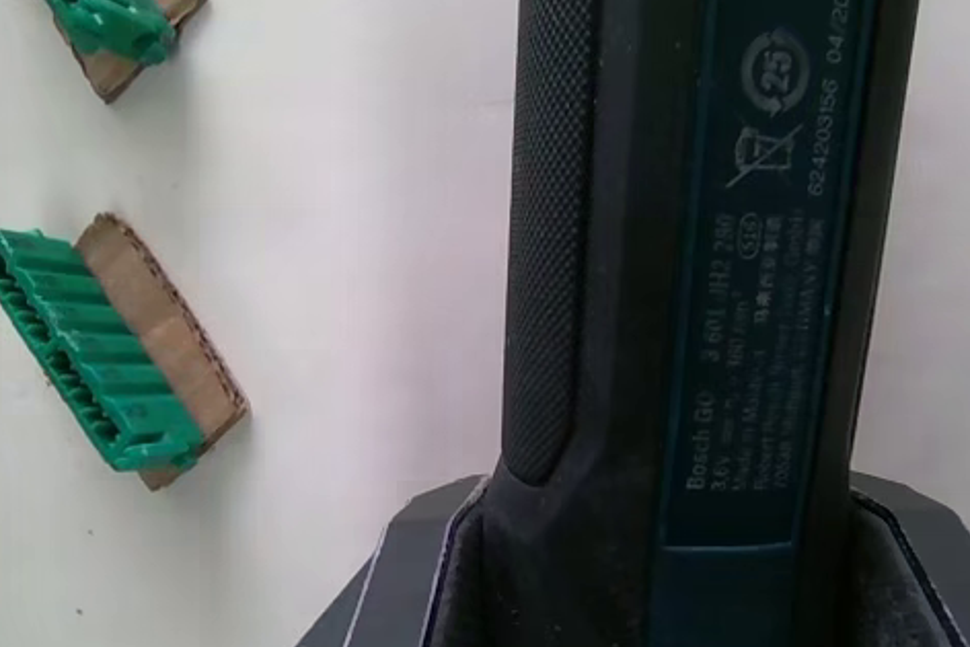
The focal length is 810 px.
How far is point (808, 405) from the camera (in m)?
0.068
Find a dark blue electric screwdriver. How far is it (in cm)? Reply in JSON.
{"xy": [710, 99], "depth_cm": 6.0}
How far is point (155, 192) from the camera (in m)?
0.133
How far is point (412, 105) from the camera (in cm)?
11.5
